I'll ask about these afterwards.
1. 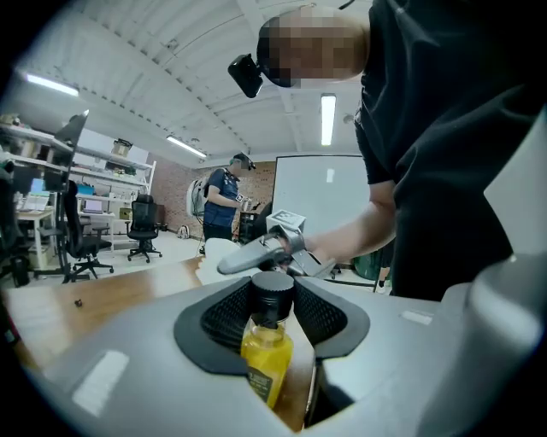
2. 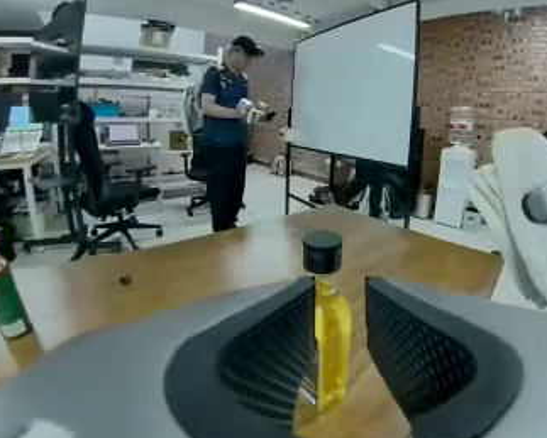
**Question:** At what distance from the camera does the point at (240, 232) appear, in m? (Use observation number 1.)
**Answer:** 3.12 m

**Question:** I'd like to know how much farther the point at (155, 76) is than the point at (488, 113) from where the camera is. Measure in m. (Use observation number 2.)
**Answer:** 0.91 m

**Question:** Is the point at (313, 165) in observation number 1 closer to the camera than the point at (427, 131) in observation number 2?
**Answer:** yes

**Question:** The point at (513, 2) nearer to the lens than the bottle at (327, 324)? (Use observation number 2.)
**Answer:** no

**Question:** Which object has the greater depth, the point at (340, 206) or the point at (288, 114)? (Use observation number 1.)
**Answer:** the point at (288, 114)

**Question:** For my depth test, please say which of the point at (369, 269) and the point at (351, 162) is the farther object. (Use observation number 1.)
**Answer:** the point at (369, 269)

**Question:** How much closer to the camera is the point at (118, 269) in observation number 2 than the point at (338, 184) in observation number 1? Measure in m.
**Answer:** 0.70 m

